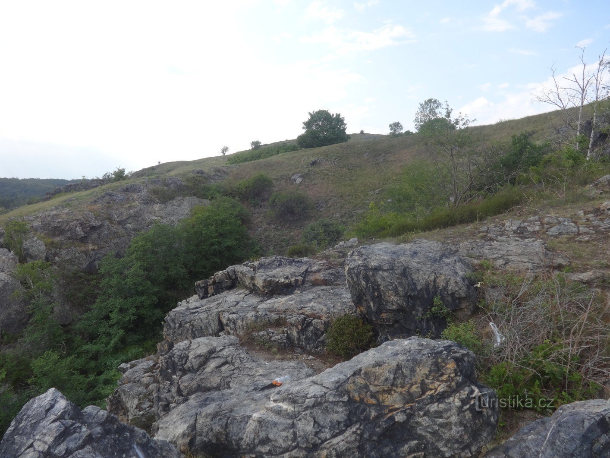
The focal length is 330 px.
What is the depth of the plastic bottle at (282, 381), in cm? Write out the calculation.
Edge pixels: (271, 383), (290, 378)
Real span ≈ 31.5 cm
Span in the image = √((290 - 271)² + (383 - 378)²) = 20 px
Distance from the camera = focal length × real span / span in the image = 330 × 31.5 / 20 = 519.8 cm
